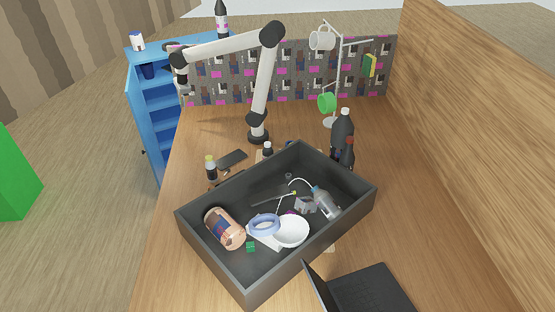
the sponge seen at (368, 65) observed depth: 1.444 m.
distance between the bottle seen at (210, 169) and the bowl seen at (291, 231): 0.432 m.
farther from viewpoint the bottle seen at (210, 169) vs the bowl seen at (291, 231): The bottle.
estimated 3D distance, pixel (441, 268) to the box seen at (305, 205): 0.482 m.
